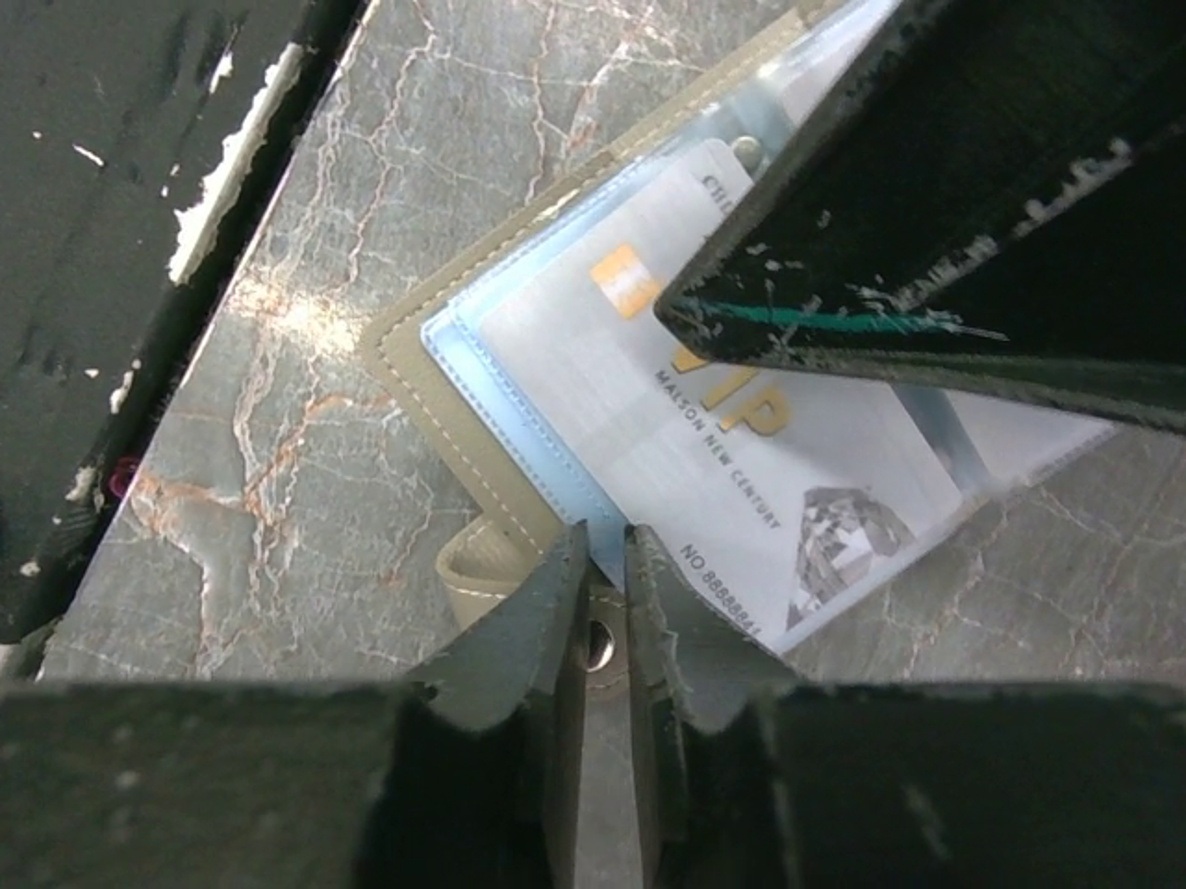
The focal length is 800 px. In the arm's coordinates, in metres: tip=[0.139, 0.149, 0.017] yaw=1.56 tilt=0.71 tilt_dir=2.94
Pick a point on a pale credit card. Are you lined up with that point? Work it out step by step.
Pale credit card: at (771, 463)
Going straight down, the gripper lands at: (601, 530)
Error right in the image ~ 0.033 m
Error up in the image ~ 0.012 m
Image right, in the arm's axes = (cos(yaw), sin(yaw)) = (cos(1.56), sin(1.56)) = (0.011, 1.000)
Image up, in the arm's axes = (-sin(yaw), cos(yaw)) = (-1.000, 0.011)
Move = error right * image right + error up * image up = 0.033 * (0.011, 1.000) + 0.012 * (-1.000, 0.011) = (-0.012, 0.033) m
Target = tip + move = (0.139, 0.149) + (-0.012, 0.033) = (0.127, 0.182) m
Distance to move = sqrt((-0.012)**2 + 0.033**2) = 0.035 m
Lined up (within 0.02 m)? 0.035 >= 0.02, so no
